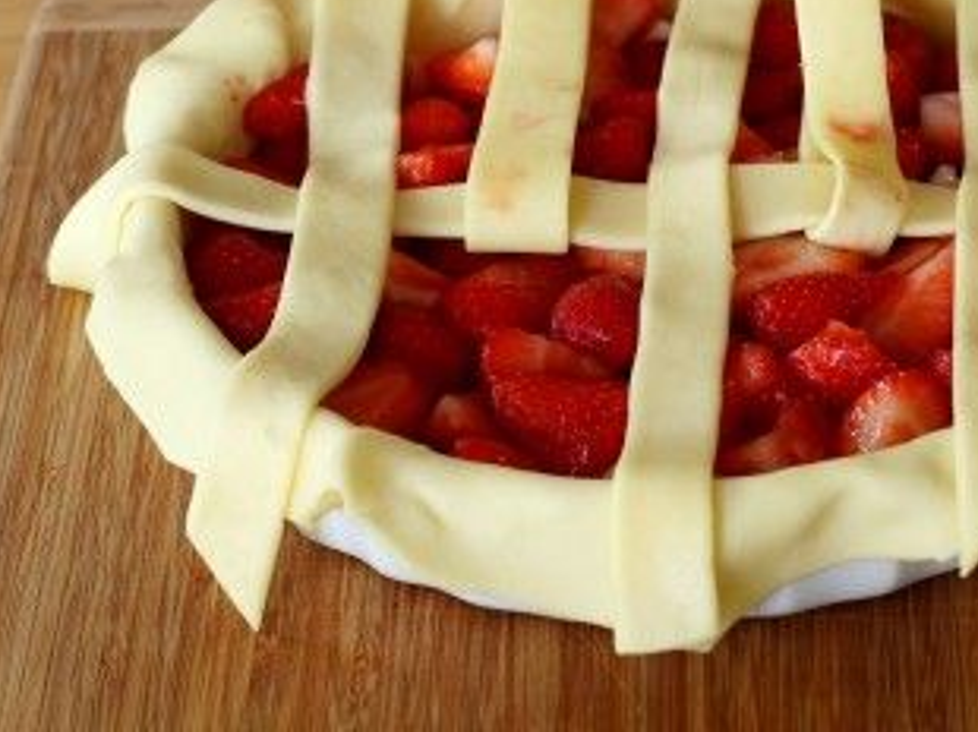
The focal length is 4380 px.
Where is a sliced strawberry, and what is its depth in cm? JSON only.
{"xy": [566, 421], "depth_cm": 91.8}
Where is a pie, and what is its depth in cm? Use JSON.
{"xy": [667, 250], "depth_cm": 95.3}
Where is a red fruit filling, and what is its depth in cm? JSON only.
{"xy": [585, 298], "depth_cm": 94.7}
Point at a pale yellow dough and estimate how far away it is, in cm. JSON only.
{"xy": [686, 336], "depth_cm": 92.8}
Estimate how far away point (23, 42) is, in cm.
109.3
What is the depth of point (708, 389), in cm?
91.5
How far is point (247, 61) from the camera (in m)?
1.016
